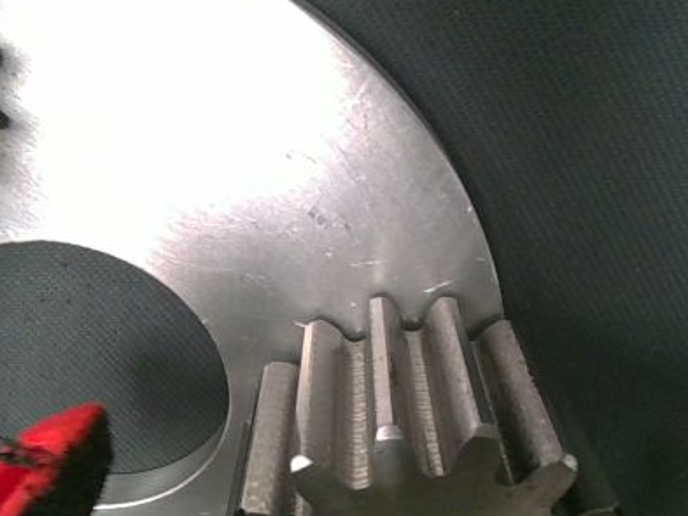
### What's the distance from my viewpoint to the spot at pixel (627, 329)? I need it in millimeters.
~109 mm.

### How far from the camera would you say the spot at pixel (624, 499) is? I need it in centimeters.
~12.4 cm.

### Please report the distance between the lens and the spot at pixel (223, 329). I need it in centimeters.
~10.5 cm.

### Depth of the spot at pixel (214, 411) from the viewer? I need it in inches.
~4.6 in.

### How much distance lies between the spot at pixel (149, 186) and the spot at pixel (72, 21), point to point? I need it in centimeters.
~2.3 cm.

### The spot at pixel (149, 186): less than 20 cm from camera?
Yes.

